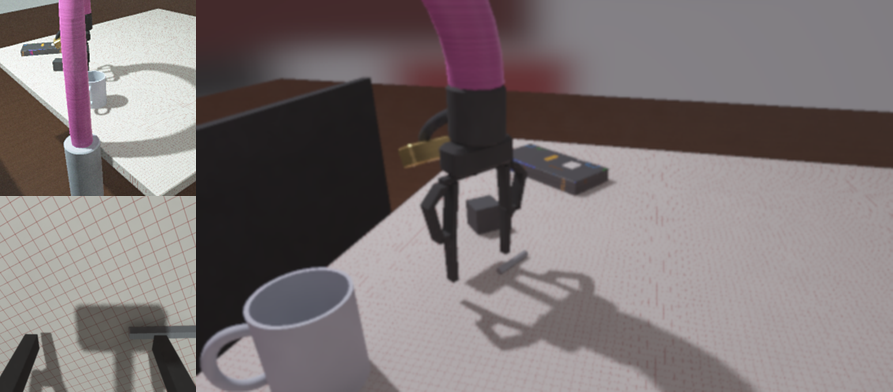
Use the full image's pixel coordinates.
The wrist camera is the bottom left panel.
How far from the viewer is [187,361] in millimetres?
165

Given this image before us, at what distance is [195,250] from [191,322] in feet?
0.173

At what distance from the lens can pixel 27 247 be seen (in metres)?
0.129

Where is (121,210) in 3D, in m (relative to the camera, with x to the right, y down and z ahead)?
(0.014, -0.049, 0.119)

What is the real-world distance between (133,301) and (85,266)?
4.2cm

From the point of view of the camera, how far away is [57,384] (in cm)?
18.0

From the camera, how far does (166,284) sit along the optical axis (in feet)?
0.452

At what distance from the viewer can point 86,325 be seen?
0.153 meters

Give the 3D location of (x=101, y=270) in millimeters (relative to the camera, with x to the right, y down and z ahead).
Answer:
(2, -16, 135)

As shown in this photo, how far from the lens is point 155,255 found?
0.130 meters

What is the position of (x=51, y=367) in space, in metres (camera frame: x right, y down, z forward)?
(-0.039, 0.062, 0.172)

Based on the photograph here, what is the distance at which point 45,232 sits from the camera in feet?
0.411

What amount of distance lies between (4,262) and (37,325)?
0.052 m

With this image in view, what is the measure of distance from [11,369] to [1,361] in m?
0.081

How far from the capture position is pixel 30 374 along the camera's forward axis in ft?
0.577

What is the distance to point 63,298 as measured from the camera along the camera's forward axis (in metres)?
0.144
